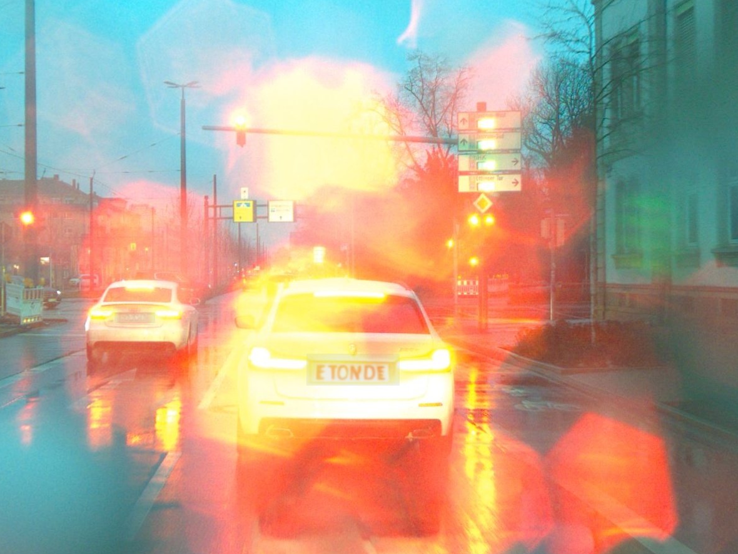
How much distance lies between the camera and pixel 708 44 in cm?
2379

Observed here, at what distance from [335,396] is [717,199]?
1804cm

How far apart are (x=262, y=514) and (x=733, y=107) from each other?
59.4 feet

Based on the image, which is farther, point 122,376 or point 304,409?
point 122,376

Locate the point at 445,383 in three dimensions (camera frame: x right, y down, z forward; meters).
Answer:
(0.58, 0.77, 7.68)

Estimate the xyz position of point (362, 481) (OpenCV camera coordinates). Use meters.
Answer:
(-0.05, 1.45, 7.53)

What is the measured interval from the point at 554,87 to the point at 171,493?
23.1 m

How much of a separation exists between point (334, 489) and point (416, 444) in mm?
694

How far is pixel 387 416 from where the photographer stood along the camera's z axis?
756 cm

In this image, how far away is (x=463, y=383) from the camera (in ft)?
25.4

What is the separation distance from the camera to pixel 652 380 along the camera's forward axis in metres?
14.7

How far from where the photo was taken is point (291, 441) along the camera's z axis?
7508 mm

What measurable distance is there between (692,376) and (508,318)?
315 inches

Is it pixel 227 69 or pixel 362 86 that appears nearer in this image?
pixel 362 86

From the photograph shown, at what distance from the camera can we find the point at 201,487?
7.36 m

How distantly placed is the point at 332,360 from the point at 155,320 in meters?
10.2

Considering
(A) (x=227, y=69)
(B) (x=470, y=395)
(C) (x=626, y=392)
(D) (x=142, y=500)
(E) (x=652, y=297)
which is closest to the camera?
(D) (x=142, y=500)

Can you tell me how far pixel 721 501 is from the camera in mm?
7194

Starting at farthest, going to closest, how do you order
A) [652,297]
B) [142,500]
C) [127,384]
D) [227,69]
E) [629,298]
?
[227,69] → [629,298] → [652,297] → [127,384] → [142,500]

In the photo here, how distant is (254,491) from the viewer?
744 centimetres

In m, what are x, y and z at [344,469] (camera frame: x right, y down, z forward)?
(-0.19, 1.37, 7.52)

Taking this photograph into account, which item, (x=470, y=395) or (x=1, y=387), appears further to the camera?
(x=1, y=387)

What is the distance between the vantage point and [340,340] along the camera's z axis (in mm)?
7579
